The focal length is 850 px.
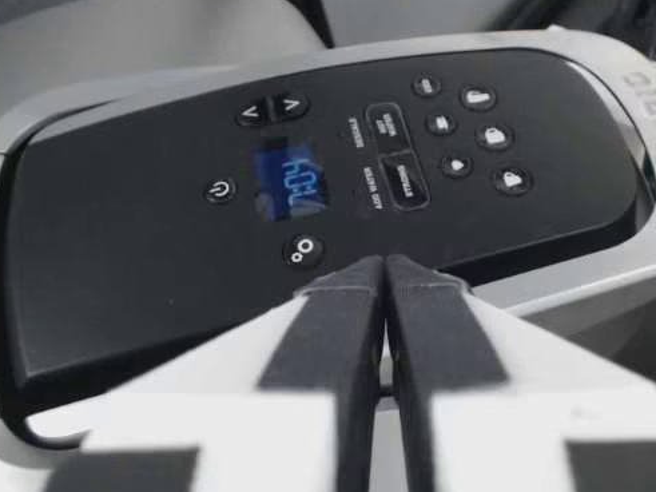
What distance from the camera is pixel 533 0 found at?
63.8 cm

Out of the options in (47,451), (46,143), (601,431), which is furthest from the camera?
(46,143)

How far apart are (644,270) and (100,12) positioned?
0.678ft

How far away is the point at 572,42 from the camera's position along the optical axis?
0.264 metres

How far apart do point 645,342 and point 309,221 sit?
0.347m

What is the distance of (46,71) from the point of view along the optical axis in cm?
29.1

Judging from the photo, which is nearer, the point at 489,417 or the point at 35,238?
the point at 489,417

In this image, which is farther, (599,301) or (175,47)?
(175,47)

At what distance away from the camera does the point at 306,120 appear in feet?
0.805

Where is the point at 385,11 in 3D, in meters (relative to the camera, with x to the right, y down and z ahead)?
(0.035, -0.145, 0.526)

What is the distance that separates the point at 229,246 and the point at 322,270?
0.086ft

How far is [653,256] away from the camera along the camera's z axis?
218 mm

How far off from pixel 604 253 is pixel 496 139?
0.044 m

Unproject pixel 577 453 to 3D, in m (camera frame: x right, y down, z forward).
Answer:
(0.018, 0.015, 0.060)

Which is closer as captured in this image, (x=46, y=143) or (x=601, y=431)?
(x=601, y=431)

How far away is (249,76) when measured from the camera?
0.263 meters

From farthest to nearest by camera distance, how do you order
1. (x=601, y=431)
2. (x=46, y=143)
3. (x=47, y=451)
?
(x=46, y=143), (x=47, y=451), (x=601, y=431)

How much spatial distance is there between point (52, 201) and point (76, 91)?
0.048m

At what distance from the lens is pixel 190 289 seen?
0.222m

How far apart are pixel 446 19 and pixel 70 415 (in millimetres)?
440

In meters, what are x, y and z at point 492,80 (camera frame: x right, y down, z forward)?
(0.049, -0.049, 0.250)

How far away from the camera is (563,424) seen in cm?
6.3

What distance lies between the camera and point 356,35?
514 mm
